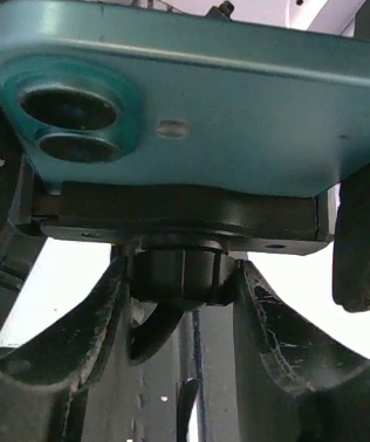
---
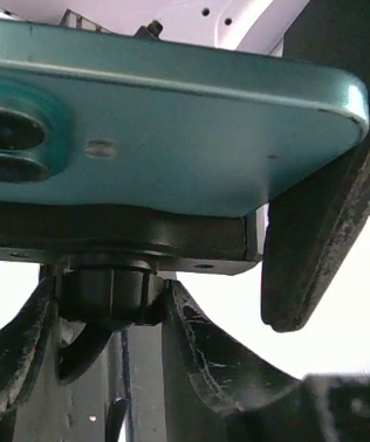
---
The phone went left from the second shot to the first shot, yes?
No.
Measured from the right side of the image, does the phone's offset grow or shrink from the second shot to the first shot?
Shrink.
